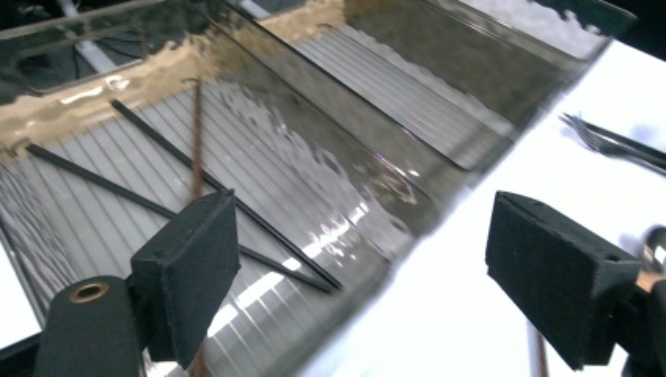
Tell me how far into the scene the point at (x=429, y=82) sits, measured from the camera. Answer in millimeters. ~353mm
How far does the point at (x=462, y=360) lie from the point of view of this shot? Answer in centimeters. ~20.1cm
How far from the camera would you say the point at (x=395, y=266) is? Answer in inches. ~9.1in
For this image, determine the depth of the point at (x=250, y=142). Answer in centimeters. ~27.9cm
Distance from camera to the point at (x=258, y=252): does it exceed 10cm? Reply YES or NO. YES
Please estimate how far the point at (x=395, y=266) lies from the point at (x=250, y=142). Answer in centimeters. ~15.0cm
